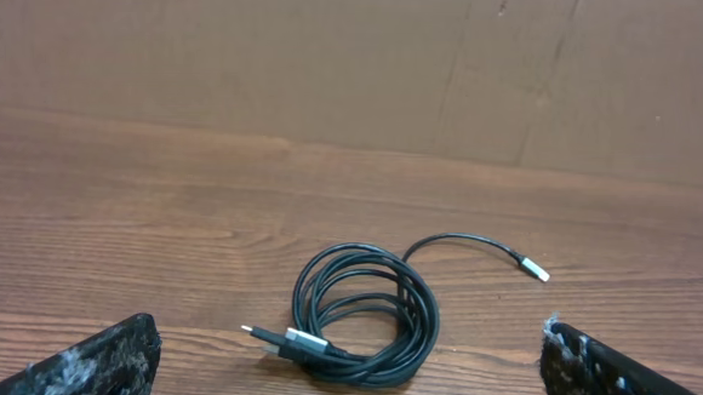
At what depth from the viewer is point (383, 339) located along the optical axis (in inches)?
11.87

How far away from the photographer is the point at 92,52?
52.9 centimetres

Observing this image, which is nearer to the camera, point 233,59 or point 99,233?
point 99,233

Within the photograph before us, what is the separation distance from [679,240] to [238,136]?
61.1cm

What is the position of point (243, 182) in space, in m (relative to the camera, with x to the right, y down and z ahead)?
(-0.131, -0.018, 0.477)

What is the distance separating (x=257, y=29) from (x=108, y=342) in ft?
1.69

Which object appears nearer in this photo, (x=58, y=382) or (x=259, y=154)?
(x=58, y=382)

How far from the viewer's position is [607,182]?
2.030 feet

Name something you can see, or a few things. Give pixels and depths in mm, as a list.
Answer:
- brown cardboard wall (355,64): 547 mm
- coil (365,314): 321 mm

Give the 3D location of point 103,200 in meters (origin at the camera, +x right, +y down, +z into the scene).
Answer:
(-0.258, 0.003, 0.411)

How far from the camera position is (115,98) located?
562 mm

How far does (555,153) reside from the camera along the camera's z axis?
0.63 metres

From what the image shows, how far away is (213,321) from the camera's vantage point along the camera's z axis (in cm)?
29.6

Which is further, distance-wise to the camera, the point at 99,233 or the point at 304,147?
the point at 304,147

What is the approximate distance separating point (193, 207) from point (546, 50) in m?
0.51

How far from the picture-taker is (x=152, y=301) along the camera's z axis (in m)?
0.31

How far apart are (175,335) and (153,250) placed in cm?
10.2

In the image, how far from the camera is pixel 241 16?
1.673ft
